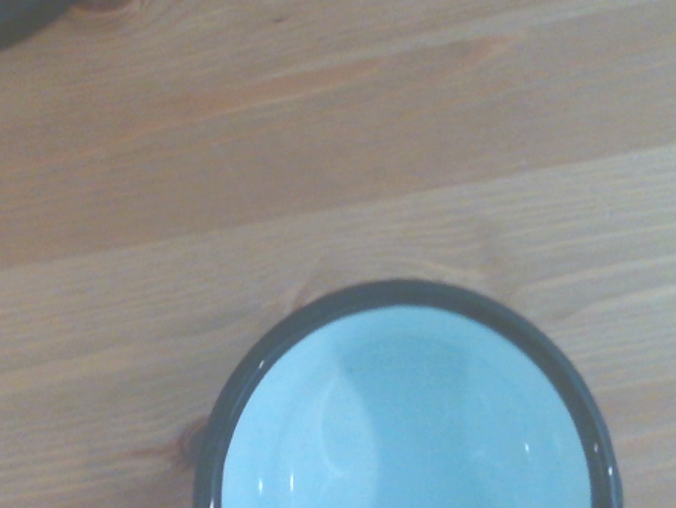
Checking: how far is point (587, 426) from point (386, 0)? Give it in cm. About 16.6 cm.
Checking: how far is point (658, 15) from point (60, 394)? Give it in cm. About 22.2 cm.
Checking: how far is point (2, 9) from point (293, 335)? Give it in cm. About 16.8 cm.
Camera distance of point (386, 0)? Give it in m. About 0.301 m.
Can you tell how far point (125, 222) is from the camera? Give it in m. About 0.295 m.
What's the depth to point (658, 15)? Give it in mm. About 291 mm.
